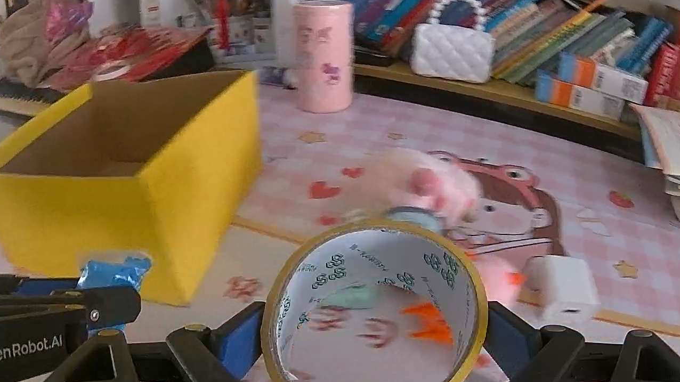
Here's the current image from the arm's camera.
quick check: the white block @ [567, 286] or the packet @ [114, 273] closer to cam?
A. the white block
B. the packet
B
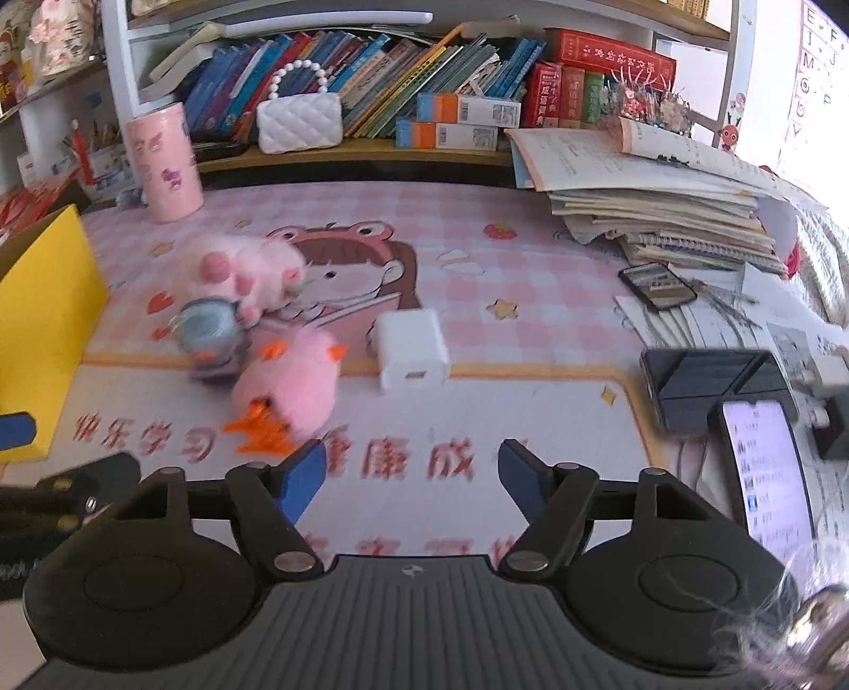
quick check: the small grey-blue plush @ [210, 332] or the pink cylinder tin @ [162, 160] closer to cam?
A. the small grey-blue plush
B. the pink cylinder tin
A
